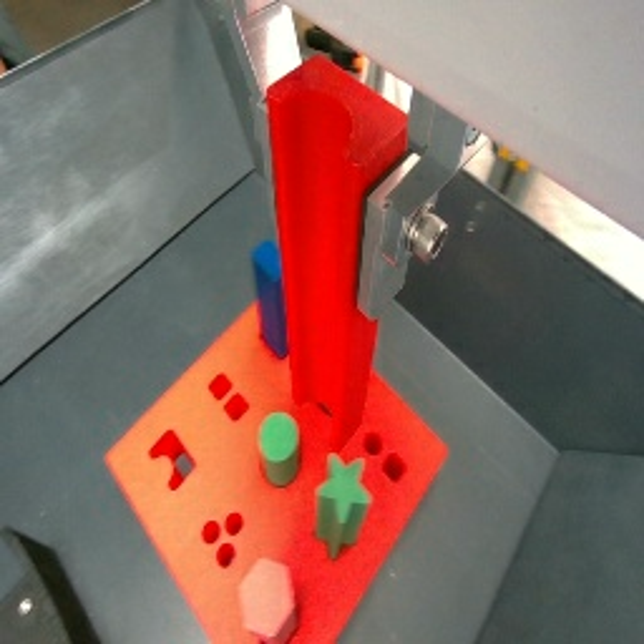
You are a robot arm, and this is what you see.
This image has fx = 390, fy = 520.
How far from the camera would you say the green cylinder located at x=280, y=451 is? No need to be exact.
32 cm.
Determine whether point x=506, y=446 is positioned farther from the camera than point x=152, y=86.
No.
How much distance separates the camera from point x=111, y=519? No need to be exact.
39 cm.
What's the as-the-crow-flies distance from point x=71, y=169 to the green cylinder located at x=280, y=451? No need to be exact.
38 cm.
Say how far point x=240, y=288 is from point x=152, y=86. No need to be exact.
24 cm.
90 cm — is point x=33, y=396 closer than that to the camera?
Yes.
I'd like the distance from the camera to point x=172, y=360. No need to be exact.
46 cm.
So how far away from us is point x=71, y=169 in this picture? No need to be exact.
48 cm.
